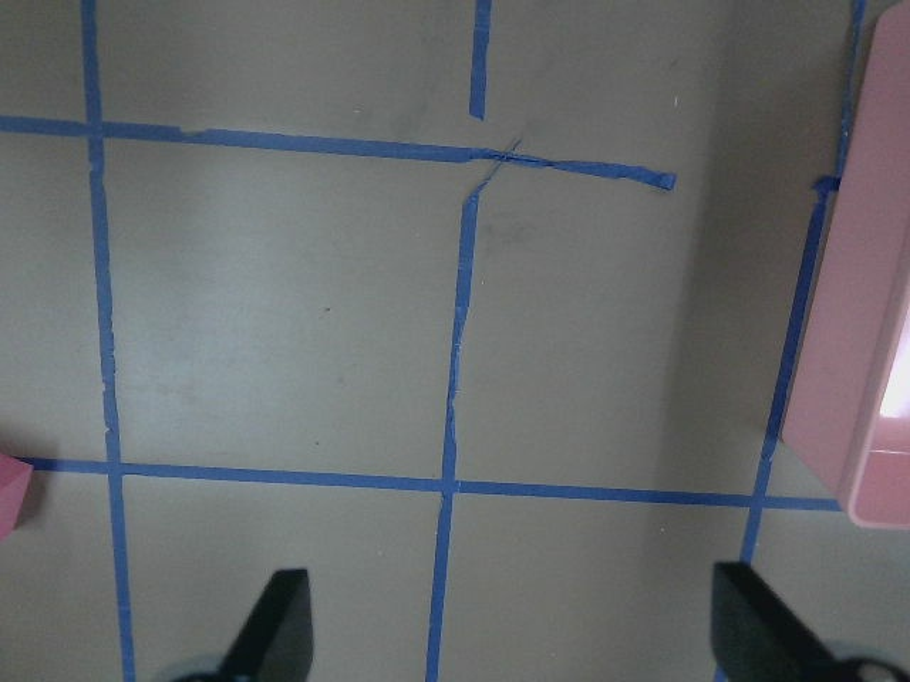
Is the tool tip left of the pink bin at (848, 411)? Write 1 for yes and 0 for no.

1

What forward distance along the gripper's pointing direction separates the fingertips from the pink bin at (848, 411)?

Roughly 24.9 cm

